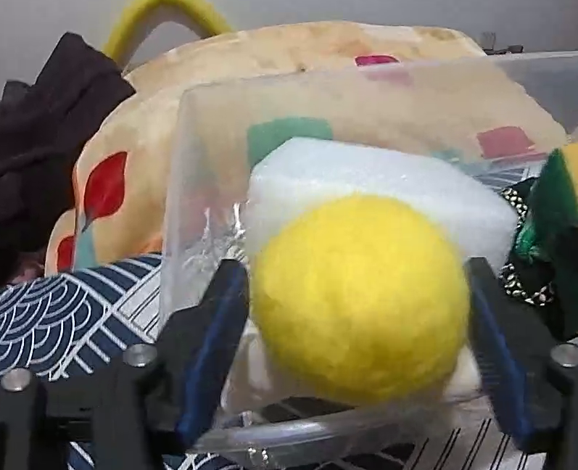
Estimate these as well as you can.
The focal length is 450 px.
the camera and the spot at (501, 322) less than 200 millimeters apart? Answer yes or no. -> yes
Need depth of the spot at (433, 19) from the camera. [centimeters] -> 145.3 centimeters
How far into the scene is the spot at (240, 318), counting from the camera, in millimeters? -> 103 millimeters
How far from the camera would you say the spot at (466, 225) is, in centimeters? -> 11.0 centimeters
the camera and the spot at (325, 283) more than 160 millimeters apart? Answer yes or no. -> no
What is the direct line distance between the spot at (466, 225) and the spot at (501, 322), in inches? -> 1.3 inches
